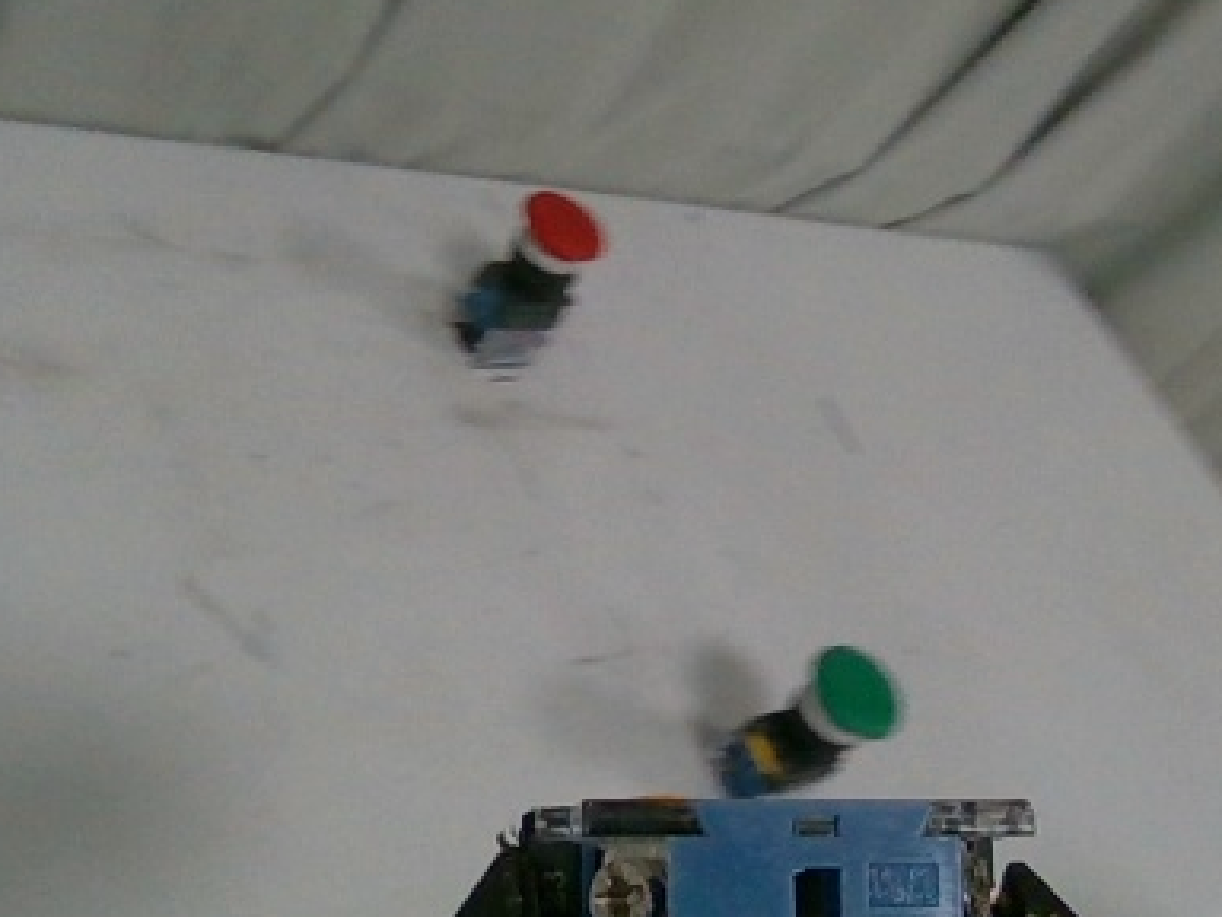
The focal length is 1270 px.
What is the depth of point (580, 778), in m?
0.465
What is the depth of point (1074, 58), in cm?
71.8
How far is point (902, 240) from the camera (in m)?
0.877
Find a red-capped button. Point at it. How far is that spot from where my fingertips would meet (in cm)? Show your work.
Where the fingertips would meet: pixel (747, 855), depth: about 10.2 cm
Red-capped button: pixel (564, 234), depth: about 52.2 cm
Ahead = object depth - fingertip depth = 52.2 - 10.2 = 42.0 cm
Right of the fingertips: about -3.8 cm
Down from the fingertips: about -16.7 cm
Total distance = sqrt(ahead^2 + right^2 + down^2) = sqrt(42.0^2 + (-3.8)^2 + (-16.7)^2) = 45.4 cm
